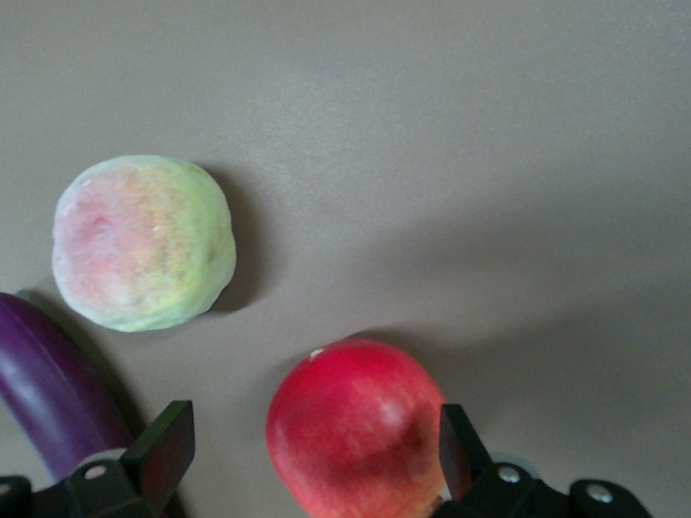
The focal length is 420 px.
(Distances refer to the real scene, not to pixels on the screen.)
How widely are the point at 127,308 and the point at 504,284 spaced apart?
166mm

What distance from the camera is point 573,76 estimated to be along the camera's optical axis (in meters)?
0.185

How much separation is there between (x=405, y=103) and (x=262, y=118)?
0.233 ft

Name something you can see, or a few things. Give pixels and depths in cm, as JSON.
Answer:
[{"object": "peach-like fruit", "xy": [144, 243], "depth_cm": 15.8}, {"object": "red pomegranate", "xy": [355, 431], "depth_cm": 14.8}, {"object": "eggplant", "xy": [49, 394], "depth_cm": 21.1}]

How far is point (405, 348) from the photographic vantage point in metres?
0.211

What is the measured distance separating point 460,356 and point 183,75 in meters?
0.201

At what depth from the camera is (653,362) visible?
0.633ft

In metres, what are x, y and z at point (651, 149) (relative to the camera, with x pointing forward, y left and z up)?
(0.183, -0.134, 0.049)

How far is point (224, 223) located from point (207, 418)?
116mm

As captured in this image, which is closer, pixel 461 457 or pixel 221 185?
pixel 461 457

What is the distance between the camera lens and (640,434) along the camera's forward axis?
7.78 inches

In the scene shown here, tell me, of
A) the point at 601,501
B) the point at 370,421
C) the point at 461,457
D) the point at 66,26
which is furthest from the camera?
the point at 66,26

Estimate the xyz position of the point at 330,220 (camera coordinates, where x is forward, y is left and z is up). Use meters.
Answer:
(0.210, 0.009, 0.020)

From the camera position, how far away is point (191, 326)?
228mm

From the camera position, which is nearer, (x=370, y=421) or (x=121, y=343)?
(x=370, y=421)

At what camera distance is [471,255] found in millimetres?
201

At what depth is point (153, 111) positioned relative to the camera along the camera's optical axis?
0.218m

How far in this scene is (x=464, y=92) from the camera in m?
0.193
